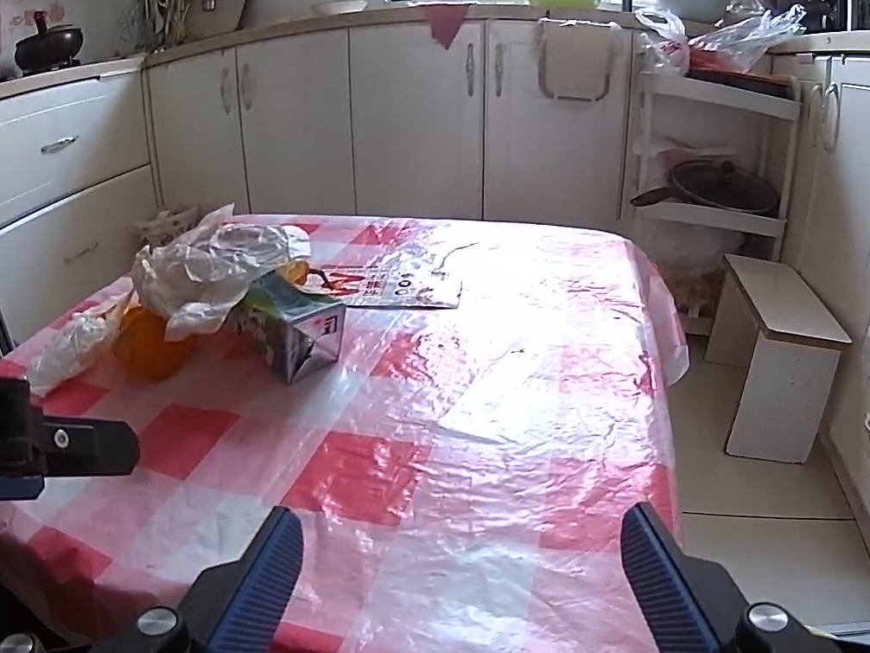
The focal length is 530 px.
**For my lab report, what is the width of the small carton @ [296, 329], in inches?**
The small carton @ [296, 329] is roughly 2.1 in across.

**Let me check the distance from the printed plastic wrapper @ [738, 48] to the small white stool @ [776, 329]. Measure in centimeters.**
The distance separating the printed plastic wrapper @ [738, 48] and the small white stool @ [776, 329] is roughly 67.1 cm.

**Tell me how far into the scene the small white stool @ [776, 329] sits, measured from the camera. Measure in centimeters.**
Seen from the camera, the small white stool @ [776, 329] lies at a depth of 74.2 cm.

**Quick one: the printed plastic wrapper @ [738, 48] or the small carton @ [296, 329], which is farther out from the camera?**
When the small carton @ [296, 329] and the printed plastic wrapper @ [738, 48] are compared by camera distance, the farther is the printed plastic wrapper.

